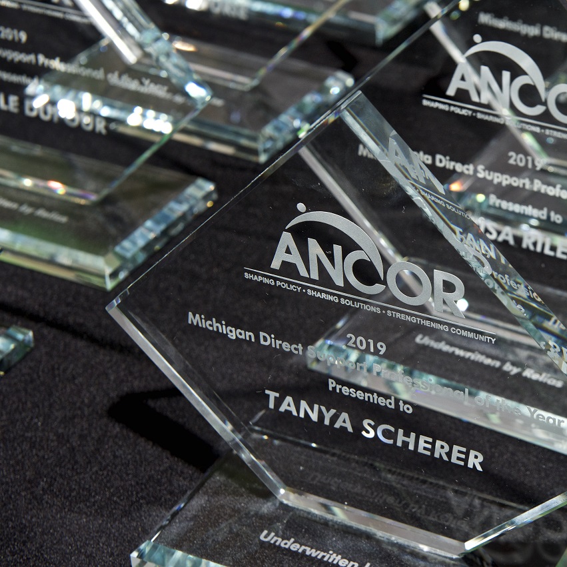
<question>From the camera, how far is the point at (400, 94)? Give it in inches. Format: JSON</question>
<answer>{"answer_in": 16.2}</answer>
<question>How far is the trophy base located at (259, 102) from me, looking through this camera? Give it in inches. Format: JSON</question>
<answer>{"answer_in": 22.1}</answer>
<question>Between the point at (72, 53) and the point at (344, 225), which is nearer the lens? Format: JSON</question>
<answer>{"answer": "point at (344, 225)"}</answer>
<question>What is the distance between the camera and the point at (309, 168)? Give it in inches. Format: JSON</question>
<answer>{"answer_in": 12.5}</answer>
<question>From the trophy base located at (259, 102), how far is the point at (400, 94)? Give it in inches. Format: JSON</question>
<answer>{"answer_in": 6.4}</answer>
